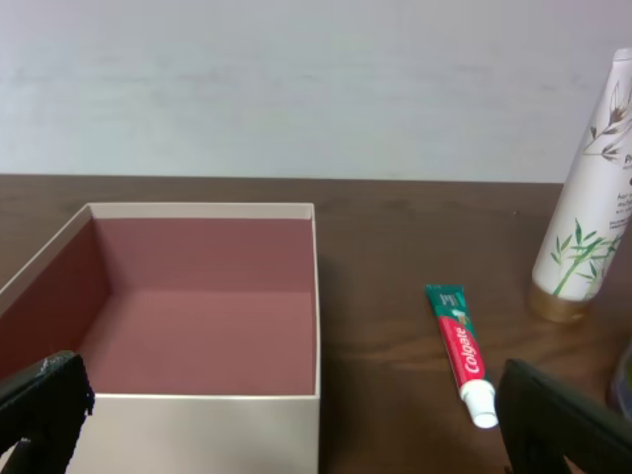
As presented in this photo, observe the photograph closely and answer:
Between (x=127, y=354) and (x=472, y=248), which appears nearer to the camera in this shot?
(x=127, y=354)

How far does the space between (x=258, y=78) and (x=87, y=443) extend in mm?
452

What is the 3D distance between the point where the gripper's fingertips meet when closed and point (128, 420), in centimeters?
14.8

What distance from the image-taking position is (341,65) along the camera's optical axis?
0.53 meters

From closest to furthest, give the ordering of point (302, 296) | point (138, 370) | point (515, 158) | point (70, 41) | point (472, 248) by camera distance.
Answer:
point (138, 370) < point (302, 296) < point (472, 248) < point (70, 41) < point (515, 158)

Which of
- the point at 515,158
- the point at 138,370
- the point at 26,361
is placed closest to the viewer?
the point at 26,361

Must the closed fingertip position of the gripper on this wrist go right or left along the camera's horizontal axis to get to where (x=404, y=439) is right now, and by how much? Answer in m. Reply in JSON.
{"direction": "right", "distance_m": 0.062}

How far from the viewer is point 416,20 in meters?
0.50

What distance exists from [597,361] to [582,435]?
0.32m

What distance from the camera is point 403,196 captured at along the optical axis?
1.895 feet

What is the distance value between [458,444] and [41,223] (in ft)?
1.62

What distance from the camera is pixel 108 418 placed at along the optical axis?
0.20 metres

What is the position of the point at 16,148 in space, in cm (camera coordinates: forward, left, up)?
(59.6, 44.3, 13.1)

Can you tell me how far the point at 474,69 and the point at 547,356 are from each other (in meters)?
0.35

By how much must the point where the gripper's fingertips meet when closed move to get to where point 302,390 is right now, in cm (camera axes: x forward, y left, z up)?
(20.5, 0.3, -7.3)

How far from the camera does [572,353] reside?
0.34m

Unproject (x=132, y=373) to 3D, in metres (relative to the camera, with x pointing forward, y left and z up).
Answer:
(0.306, 0.136, -0.101)

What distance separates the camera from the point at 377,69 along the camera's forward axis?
1.738 feet

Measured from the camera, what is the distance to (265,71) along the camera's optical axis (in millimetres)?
533

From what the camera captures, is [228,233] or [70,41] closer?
[228,233]

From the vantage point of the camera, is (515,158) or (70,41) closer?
(70,41)

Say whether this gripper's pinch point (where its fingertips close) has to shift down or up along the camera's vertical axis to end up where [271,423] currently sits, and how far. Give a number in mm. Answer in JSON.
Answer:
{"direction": "down", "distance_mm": 53}

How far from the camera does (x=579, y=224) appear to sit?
1.067 ft

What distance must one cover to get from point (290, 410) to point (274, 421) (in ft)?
0.04

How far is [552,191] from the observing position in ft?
1.96

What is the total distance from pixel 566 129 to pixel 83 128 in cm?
64.8

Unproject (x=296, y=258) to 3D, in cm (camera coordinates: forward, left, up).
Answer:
(36.0, 1.7, -1.8)
